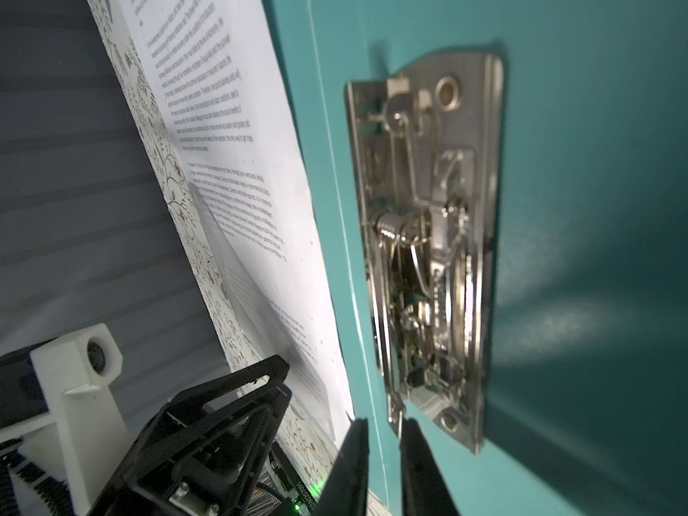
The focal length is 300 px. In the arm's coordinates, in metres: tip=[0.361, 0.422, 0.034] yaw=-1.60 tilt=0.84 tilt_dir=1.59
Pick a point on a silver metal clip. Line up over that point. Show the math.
Silver metal clip: pixel (423, 117)
Going straight down, the gripper lands at: (412, 408)
Gap right in the picture ≈ -0.003 m
Gap up in the picture ≈ 0.084 m
Picture right, in the arm's axes = (cos(yaw), sin(yaw)) = (cos(-1.60), sin(-1.60)) = (-0.029, -1.000)
Picture up, in the arm's axes = (-sin(yaw), cos(yaw)) = (1.000, -0.029)
Move = gap right × picture right + gap up × picture up = -0.003 × (-0.029, -1.000) + 0.084 × (1.000, -0.029) = (0.084, 0.001) m
Target = tip + move = (0.361, 0.422) + (0.084, 0.001) = (0.445, 0.423) m
Length of the move = √(0.084² + 0.001²) = 0.084 m
Lined up to begin with (within 0.02 m)? 0.084 ≥ 0.02, so no
